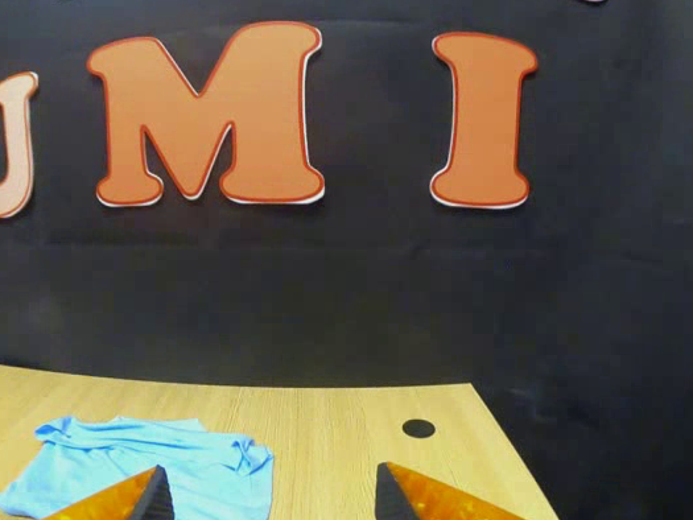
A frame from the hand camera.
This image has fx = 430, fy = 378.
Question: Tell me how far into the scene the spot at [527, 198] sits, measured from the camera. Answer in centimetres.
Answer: roughly 61.2 cm

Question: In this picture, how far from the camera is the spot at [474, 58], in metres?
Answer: roughly 0.541 m

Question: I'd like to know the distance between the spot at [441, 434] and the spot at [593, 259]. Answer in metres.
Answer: roughly 0.418 m

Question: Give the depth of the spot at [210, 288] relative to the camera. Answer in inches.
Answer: roughly 25.0 in

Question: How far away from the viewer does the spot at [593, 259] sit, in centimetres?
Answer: roughly 64.8 cm

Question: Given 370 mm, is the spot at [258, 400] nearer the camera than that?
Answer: no

